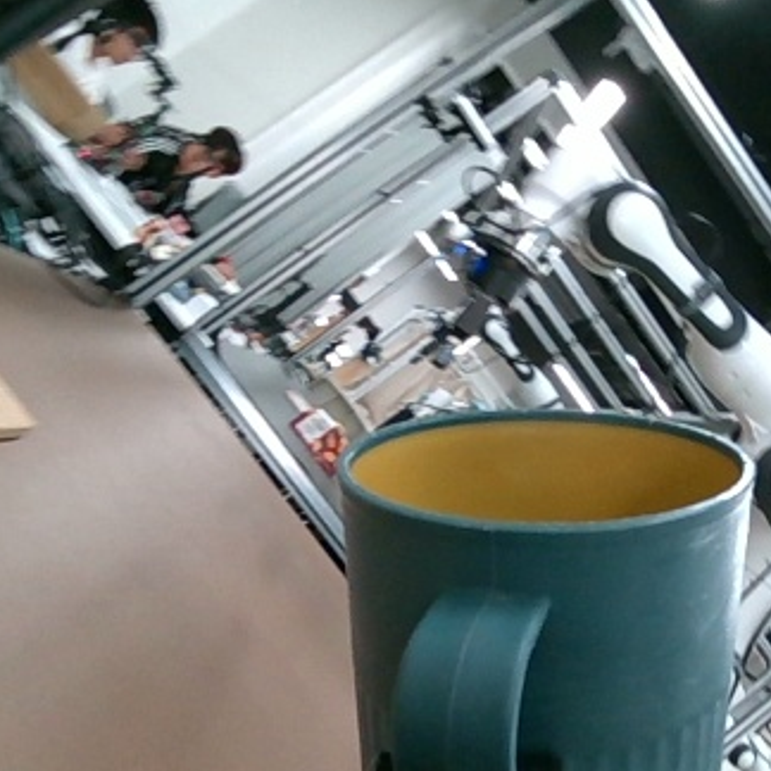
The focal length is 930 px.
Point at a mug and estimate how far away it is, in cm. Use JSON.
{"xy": [543, 560], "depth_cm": 13.9}
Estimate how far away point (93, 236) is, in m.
1.88
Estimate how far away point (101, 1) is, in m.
1.30
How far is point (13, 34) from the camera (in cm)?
119.1
